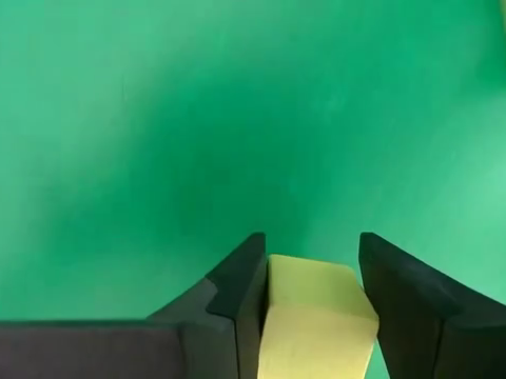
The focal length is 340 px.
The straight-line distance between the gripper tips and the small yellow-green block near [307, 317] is 3 cm.
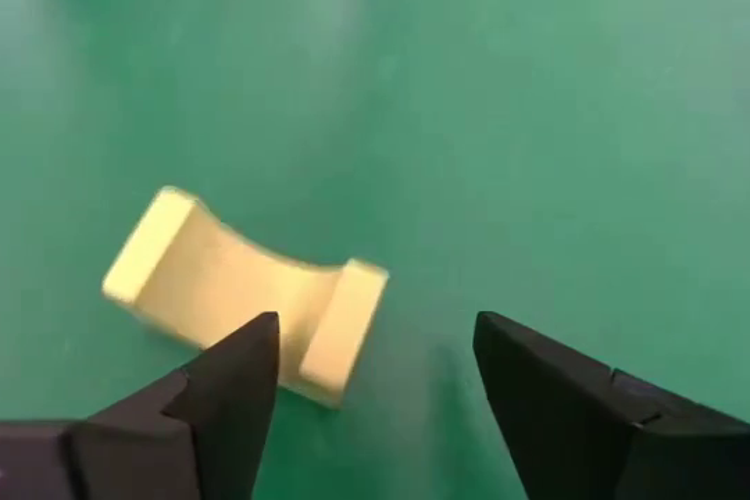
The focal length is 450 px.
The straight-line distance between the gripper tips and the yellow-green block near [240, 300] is 4 cm.
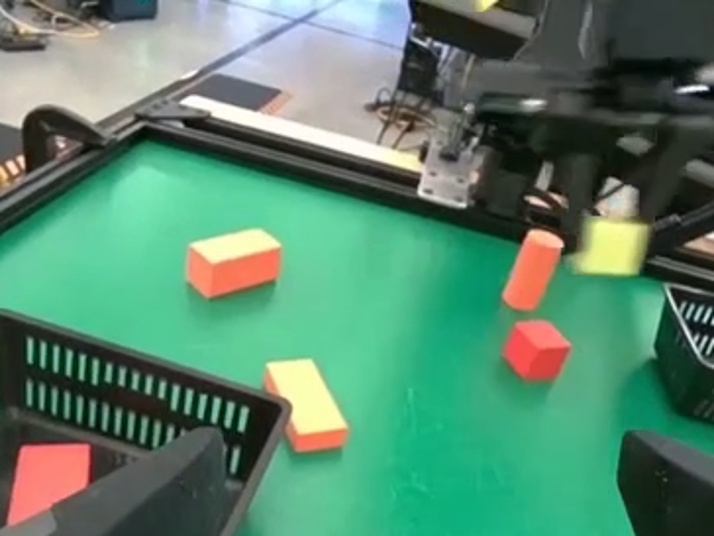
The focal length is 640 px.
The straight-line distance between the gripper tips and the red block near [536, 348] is 34 cm.
